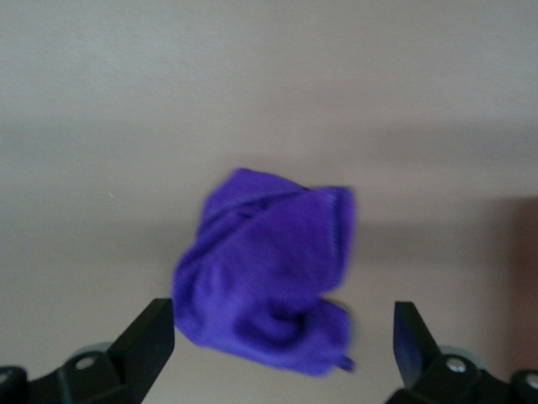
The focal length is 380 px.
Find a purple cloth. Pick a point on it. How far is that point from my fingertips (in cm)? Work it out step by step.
Where the fingertips would meet: at (287, 308), depth ≈ 16.4 cm
Purple cloth: at (272, 247), depth ≈ 27.6 cm
Ahead = object depth - fingertip depth = 27.6 - 16.4 = 11.2 cm
Right of the fingertips ≈ -1.8 cm
Down from the fingertips ≈ -0.4 cm
Distance = √(ahead² + right² + down²) = √(11.2² + (-1.8)² + (-0.4)²) = 11.4 cm
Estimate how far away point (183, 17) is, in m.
0.27
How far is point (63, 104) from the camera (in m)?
0.29
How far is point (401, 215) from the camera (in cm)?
30.4
